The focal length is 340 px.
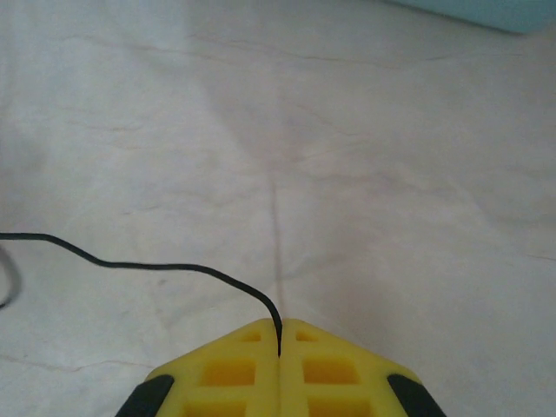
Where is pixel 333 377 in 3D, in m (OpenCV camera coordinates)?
(0.013, 0.036, 0.073)

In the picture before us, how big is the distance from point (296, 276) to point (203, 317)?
1.38 inches

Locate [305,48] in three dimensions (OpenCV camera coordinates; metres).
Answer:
(0.011, -0.055, 0.117)

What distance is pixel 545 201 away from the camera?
0.11 m

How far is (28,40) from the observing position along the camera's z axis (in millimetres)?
127

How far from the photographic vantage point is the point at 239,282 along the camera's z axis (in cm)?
11.6

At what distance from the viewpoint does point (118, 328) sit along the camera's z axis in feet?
0.39

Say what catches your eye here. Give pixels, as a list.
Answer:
- thin black cable [174, 268]

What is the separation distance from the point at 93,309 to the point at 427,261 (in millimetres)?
116

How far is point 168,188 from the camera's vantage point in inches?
4.71

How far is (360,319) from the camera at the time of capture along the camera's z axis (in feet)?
0.37

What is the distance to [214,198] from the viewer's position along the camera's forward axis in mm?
118

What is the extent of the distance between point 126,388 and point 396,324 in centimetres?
9.6

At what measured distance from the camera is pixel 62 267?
12.2 centimetres

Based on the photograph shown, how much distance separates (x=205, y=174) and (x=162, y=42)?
0.05 m
